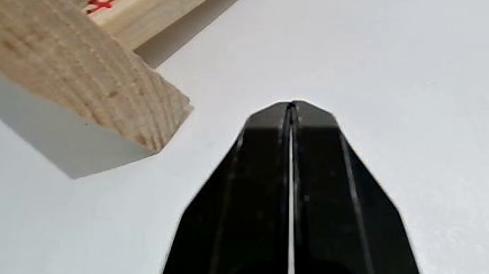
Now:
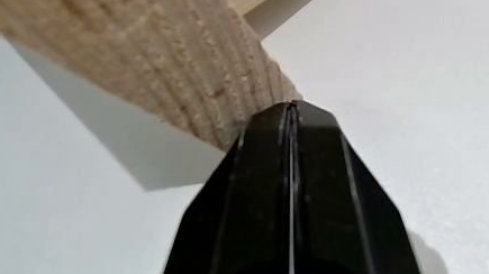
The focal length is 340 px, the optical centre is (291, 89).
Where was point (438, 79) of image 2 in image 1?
[286, 78]
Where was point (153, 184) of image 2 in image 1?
[76, 174]
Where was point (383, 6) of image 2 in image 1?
[255, 30]
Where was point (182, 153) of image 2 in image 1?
[102, 147]
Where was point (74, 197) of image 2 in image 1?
[15, 189]
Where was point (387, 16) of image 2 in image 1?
[257, 37]
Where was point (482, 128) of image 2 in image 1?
hidden
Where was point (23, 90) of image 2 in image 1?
out of view
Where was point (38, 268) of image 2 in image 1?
out of view
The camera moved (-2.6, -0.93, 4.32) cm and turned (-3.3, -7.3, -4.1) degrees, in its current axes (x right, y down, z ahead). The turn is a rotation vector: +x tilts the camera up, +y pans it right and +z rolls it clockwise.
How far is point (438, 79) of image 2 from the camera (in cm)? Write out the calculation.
In image 1: (286, 78)
Lens distortion: small
With the camera's turn undone = (286, 78) rotated by (3.3, 7.3, 4.1) degrees = (331, 59)
Shift in x = 331 - 438 = -107 px
Pixels from centre = 331 - 291 = 40 px
Depth = (focal length * move right - pixels from centre * move ahead) / shift = (340 * (-2.6) - 40 * 4.32) / (-107) = (-884 - 172.8) / (-107) = -1056.8 / (-107) = 9.9 cm
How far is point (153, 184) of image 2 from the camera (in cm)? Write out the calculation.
In image 1: (76, 174)
Lens distortion: small
With the camera's turn undone = (76, 174) rotated by (3.3, 7.3, 4.1) degrees = (130, 136)
Shift in y = 136 - 184 = -48 px
Pixels from centre = 136 - 89 = 47 px
Depth = (focal length * move down - pixels from centre * move ahead) / shift = (340 * (-0.93) - 47 * 4.32) / (-48) = (-316.2 - 203.04) / (-48) = -519.24 / (-48) = 10.8 cm
